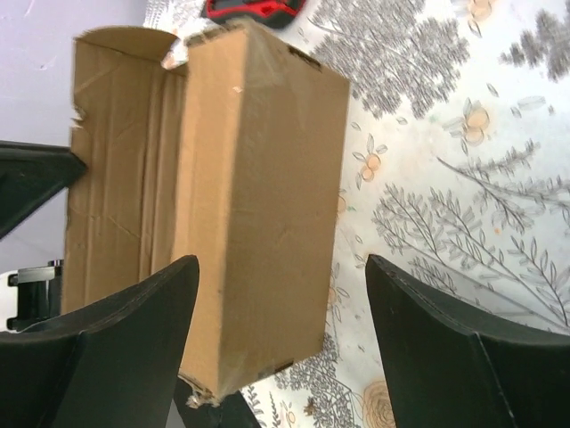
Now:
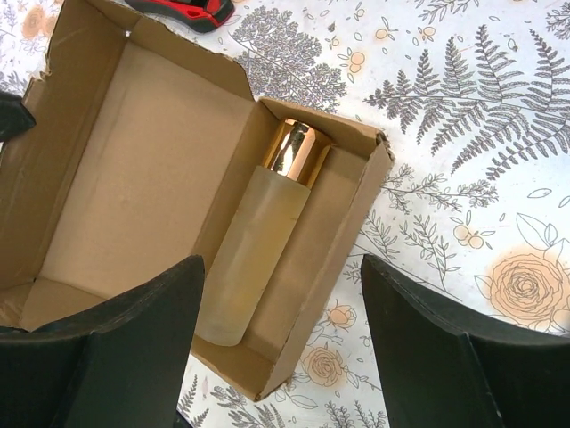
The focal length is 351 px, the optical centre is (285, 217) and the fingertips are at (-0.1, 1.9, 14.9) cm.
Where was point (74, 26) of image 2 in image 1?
[92, 71]
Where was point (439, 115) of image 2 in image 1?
out of view
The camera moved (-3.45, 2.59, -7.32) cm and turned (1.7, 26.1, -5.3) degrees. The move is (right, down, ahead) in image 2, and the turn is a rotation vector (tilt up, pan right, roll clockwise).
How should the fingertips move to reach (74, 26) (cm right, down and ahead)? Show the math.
Same point in image 1: (92, 71)
Lens distortion: small
Without the rotation = (92, 71) rotated by (-1.7, -26.1, 5.3) degrees = (-180, -21)
Shift in x = -180 - 74 = -254 px
Pixels from centre = -180 - 285 = -465 px
Depth = (focal length * move right - pixels from centre * move ahead) / shift = (351 * (-3.45) - (-465) * (-7.32)) / (-254) = (-1210.95 - 3403.8) / (-254) = -4614.75 / (-254) = 18.2 cm
Right of the camera ~ -11.1 cm
Down from the camera ~ -10.1 cm
Offset = (right, down, depth) - fingertips = (-11.1, -10.1, 18.2) - (-0.1, 1.9, 14.9) = (-11.0, -12.0, 3.3) cm
Between the fingers? no
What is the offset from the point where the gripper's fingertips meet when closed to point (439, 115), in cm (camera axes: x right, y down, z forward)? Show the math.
Same point in image 1: out of view, so can't triangulate
Estimated depth ~ 23.8 cm
Right of the camera ~ 10.6 cm
Down from the camera ~ -7.0 cm
Offset = (right, down, depth) - fingertips = (10.6, -7.0, 23.8) - (-0.1, 1.9, 14.9) = (10.7, -8.9, 8.9) cm
Between the fingers? no
